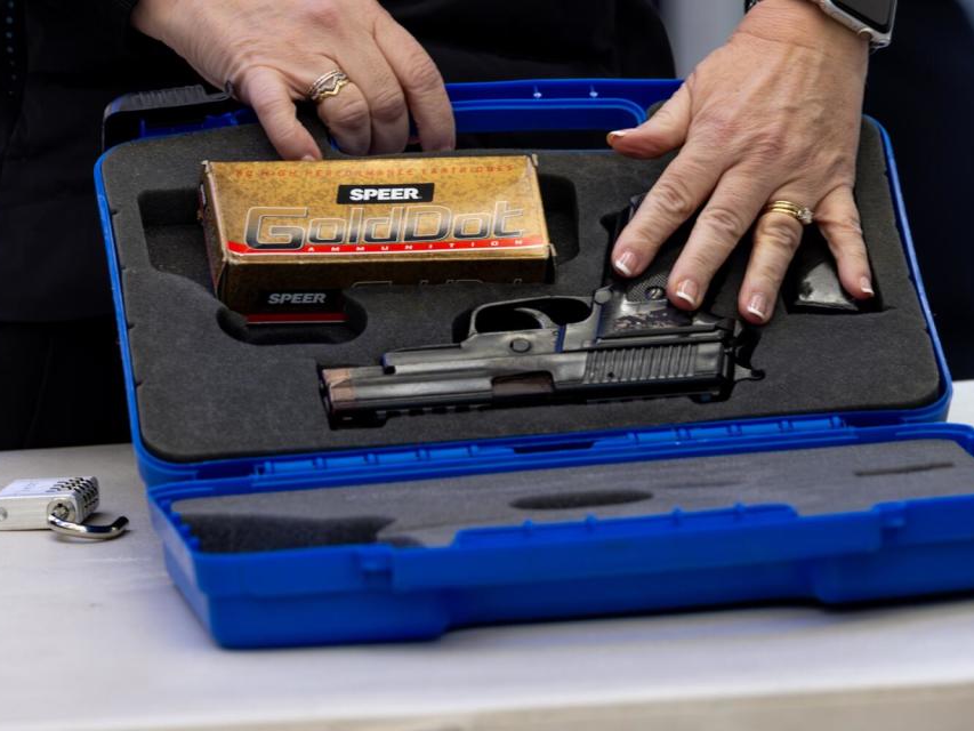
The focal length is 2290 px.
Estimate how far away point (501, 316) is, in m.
0.965
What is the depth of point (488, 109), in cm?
103.2
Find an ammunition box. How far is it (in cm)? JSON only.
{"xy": [368, 227], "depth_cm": 95.9}
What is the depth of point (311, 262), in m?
0.941
